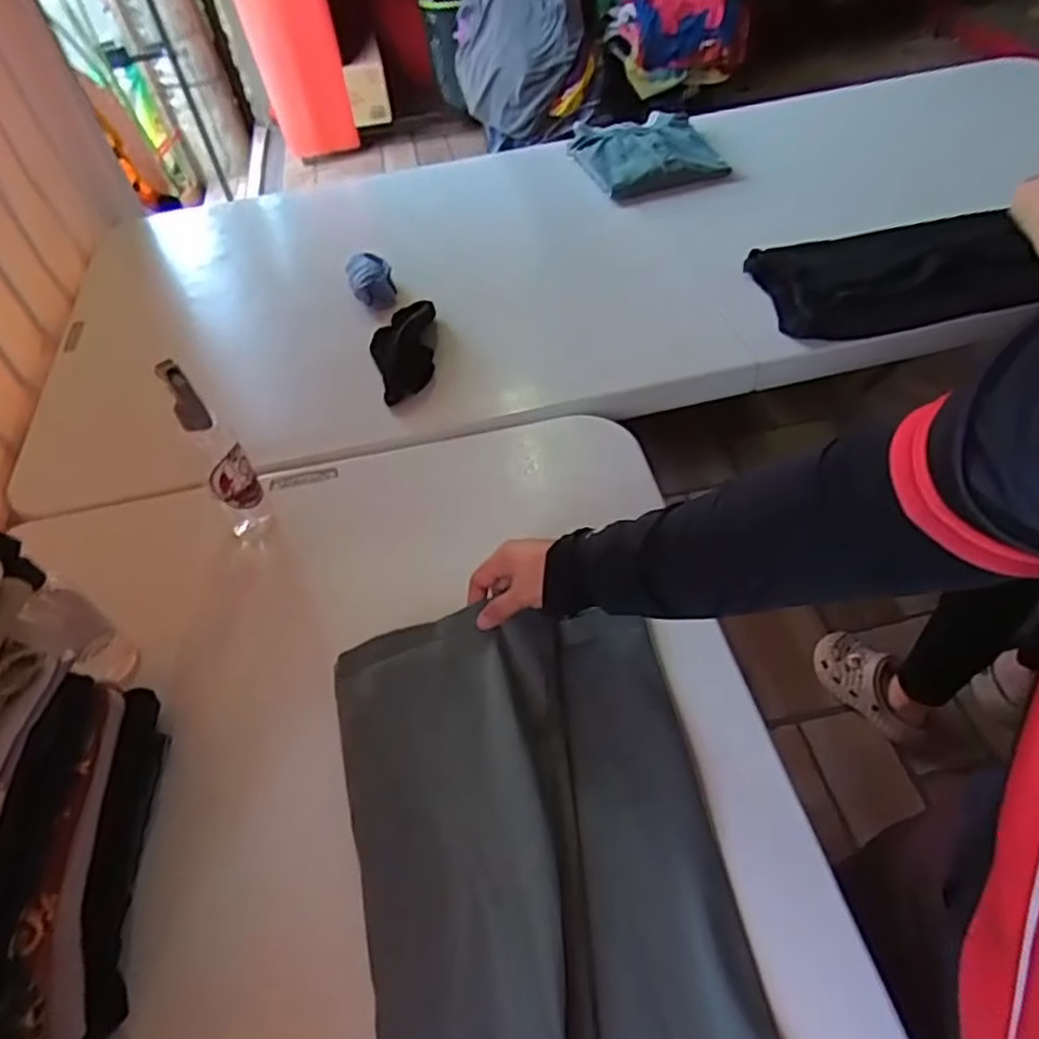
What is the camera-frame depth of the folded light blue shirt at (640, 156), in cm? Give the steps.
Opposite edges: (568, 146), (730, 172)
True size parallel to the image plane ≈ 28.0 cm
Apparent size = √((730 - 568)² + (172 - 146)²) = 164 px
Focal length ≈ 710 px
Depth = focal length × true size / apparent size = 710 × 28.0 / 164 = 121.2 cm
